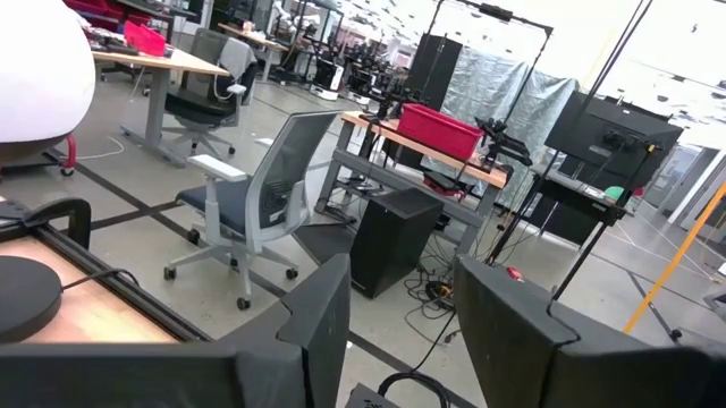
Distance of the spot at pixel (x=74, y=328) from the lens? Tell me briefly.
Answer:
Somewhere near 0.45 meters.
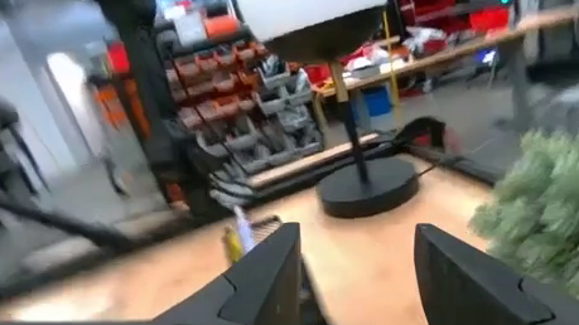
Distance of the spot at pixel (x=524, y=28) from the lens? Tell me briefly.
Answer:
Somewhere near 2.30 meters.
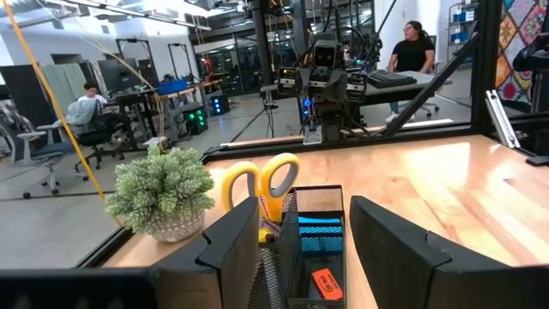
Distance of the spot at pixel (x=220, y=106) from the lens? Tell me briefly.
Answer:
Somewhere near 5.62 meters.
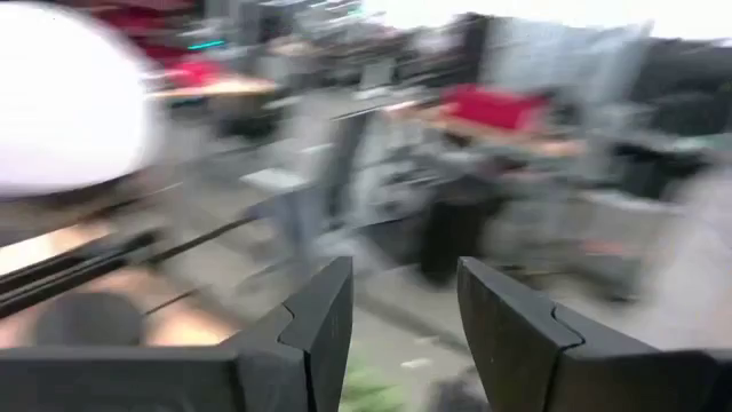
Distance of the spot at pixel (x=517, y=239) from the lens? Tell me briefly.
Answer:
Somewhere near 2.79 meters.
